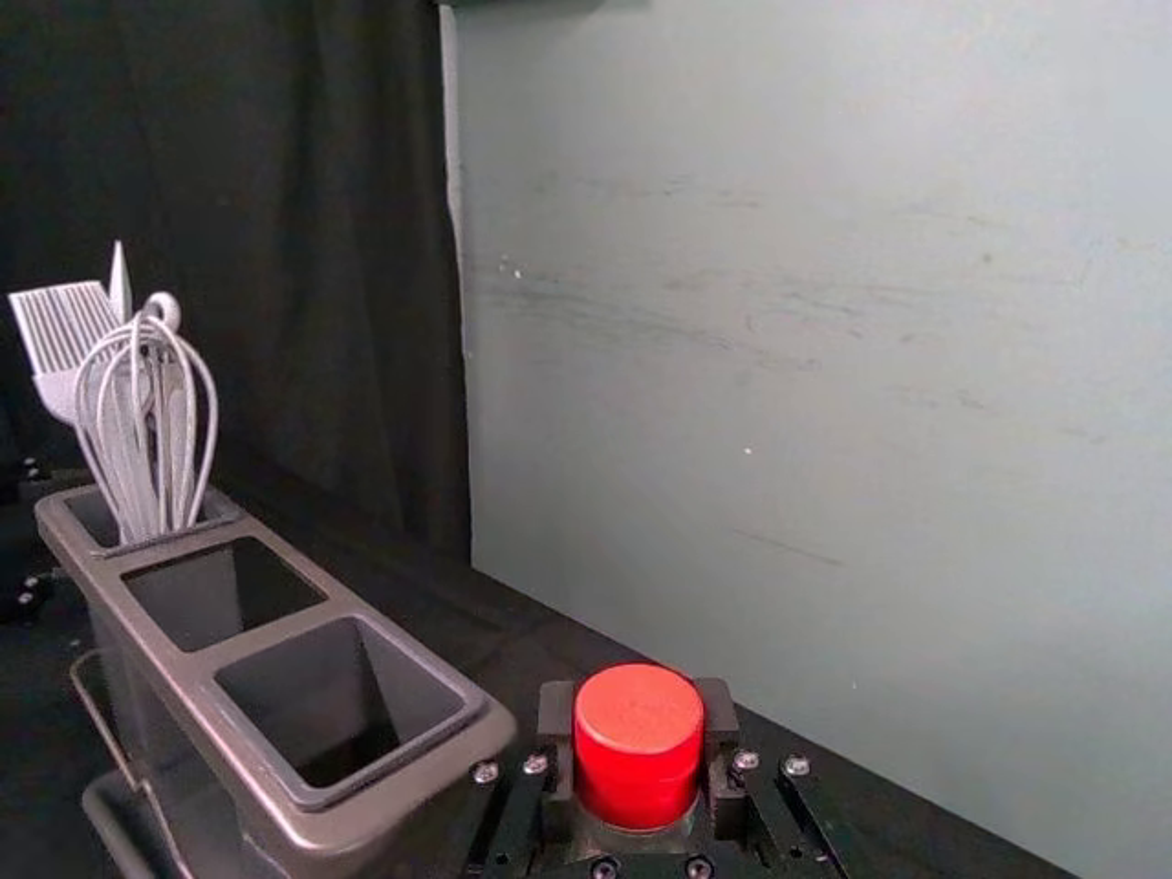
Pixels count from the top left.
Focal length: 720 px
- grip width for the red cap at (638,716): 2.4 centimetres.
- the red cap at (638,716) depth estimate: 13.3 centimetres.
